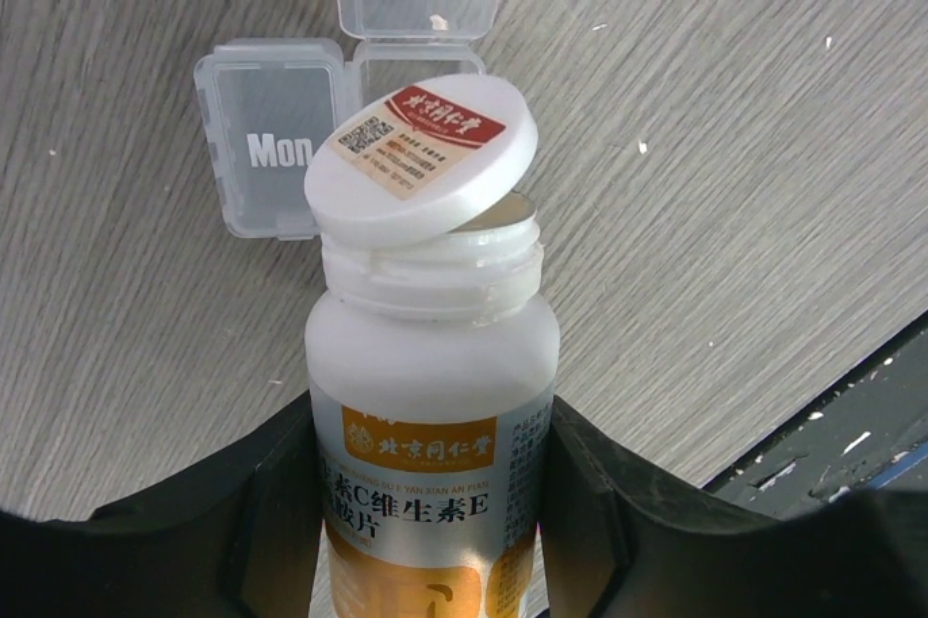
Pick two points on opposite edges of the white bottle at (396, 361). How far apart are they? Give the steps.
Actual size ≈ 4.5 cm
Endpoints: (307, 361), (558, 361)
Size in the image = 558 - 307 = 251 px
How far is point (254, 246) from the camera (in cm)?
15.8
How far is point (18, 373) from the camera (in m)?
0.17
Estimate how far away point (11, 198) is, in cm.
14.3
